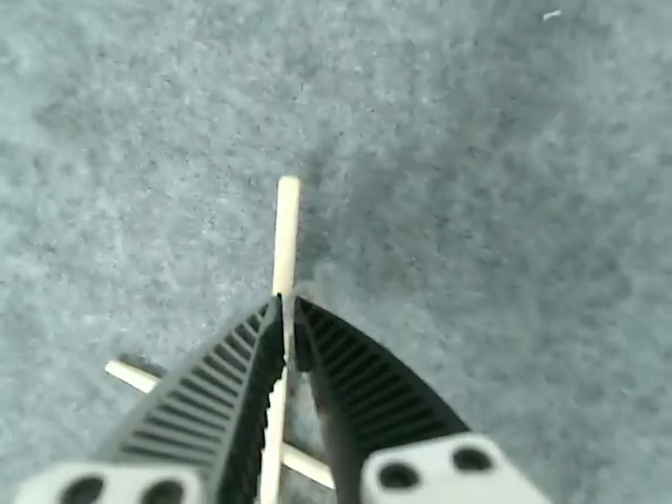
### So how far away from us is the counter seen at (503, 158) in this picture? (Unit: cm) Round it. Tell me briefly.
The z-distance from the camera to the counter seen at (503, 158) is 14 centimeters.

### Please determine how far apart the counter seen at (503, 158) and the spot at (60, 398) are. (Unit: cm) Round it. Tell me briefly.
distance from the counter seen at (503, 158) to the spot at (60, 398) is roughly 17 centimeters

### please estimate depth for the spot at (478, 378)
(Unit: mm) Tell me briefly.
The spot at (478, 378) appears at a camera distance of 152 millimeters.

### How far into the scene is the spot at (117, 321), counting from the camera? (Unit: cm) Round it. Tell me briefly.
The range from the camera to the spot at (117, 321) is 16 centimeters.

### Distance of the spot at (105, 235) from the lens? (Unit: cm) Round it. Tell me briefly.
The spot at (105, 235) sits 15 centimeters from the camera.

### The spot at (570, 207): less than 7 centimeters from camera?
No

